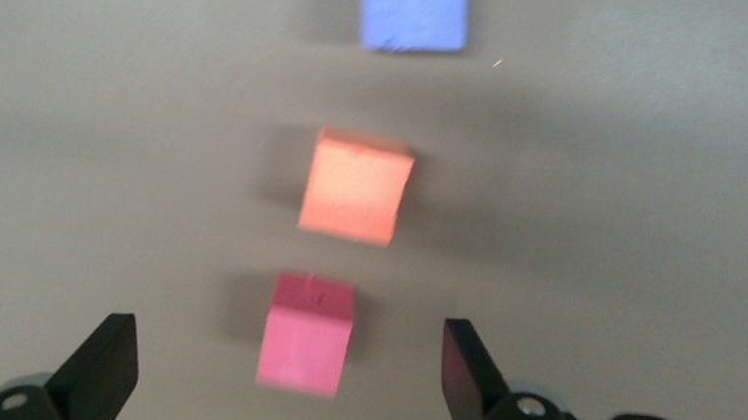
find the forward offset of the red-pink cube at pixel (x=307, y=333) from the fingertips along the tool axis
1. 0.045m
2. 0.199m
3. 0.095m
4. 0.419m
2
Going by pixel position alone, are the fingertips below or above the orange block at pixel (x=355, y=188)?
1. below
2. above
1
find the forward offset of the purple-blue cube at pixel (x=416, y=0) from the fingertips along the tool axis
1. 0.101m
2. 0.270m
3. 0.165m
3
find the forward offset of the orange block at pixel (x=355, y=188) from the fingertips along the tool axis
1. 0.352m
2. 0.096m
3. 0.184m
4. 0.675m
3
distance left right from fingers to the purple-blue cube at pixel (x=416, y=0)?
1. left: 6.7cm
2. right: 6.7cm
2
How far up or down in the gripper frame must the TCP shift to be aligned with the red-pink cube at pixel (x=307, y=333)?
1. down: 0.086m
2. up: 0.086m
1
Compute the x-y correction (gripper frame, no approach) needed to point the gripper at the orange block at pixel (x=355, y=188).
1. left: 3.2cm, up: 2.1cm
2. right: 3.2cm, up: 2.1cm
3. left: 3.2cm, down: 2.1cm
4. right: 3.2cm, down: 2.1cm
2
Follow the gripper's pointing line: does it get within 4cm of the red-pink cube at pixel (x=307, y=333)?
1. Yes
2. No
2
